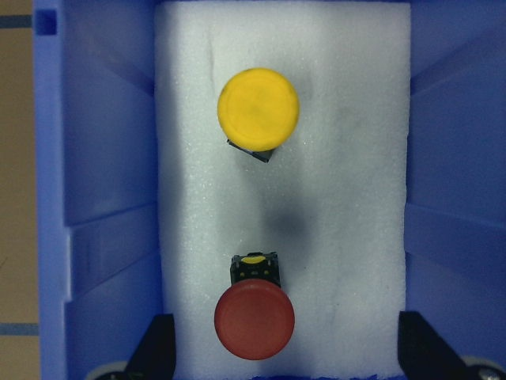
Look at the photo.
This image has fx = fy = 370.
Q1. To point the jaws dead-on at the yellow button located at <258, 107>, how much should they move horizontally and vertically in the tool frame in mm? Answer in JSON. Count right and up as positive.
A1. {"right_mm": -11, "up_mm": 95}

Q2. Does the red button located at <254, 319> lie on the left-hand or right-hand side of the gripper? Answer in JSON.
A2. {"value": "left"}

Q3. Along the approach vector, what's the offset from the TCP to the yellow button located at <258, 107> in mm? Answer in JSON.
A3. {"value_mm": 20}

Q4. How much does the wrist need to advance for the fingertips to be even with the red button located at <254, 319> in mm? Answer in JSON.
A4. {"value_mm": 13}

